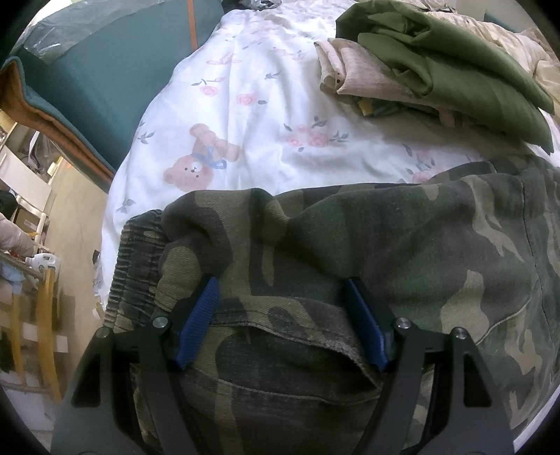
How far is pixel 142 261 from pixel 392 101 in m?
0.224

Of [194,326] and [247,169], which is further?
[247,169]

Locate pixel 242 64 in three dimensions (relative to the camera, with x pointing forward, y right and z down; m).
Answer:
(0.213, -0.048, -0.201)

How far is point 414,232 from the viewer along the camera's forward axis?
0.098 m

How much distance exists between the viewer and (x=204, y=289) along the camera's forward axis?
3.63 inches

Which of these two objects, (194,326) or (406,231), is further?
(406,231)

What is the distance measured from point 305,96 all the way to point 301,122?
35 millimetres

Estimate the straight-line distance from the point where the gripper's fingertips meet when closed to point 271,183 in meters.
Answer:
0.064

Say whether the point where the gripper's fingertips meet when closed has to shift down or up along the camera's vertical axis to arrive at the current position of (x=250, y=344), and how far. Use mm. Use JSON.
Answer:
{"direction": "down", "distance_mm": 19}

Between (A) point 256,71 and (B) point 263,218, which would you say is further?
(A) point 256,71

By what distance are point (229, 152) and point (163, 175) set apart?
5.6 centimetres

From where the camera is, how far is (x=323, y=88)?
0.546 feet

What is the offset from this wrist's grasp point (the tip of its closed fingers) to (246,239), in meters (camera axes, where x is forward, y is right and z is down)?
(-0.018, -0.018, -0.028)

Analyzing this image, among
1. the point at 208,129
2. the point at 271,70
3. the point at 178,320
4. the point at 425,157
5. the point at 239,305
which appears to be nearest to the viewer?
the point at 178,320

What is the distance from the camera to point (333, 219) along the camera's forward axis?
0.341 ft

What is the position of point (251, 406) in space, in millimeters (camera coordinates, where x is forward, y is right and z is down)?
(75, -14, 85)

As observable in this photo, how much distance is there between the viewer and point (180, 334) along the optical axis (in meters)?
0.066

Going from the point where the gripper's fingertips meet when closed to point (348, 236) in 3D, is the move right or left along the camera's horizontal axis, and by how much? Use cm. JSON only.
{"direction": "right", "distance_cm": 3.4}

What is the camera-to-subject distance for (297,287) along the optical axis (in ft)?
0.344

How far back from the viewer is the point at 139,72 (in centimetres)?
15.9

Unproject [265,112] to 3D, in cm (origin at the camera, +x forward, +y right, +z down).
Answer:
(16.9, -1.3, -9.8)

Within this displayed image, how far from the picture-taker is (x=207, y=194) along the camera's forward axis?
11.3 centimetres

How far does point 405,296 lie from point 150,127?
235 mm

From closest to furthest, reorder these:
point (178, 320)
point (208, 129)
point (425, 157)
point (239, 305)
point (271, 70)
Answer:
point (178, 320)
point (239, 305)
point (425, 157)
point (208, 129)
point (271, 70)

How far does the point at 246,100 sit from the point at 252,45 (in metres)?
0.193

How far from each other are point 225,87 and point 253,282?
0.642 feet

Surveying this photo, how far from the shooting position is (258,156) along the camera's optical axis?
15.4 cm
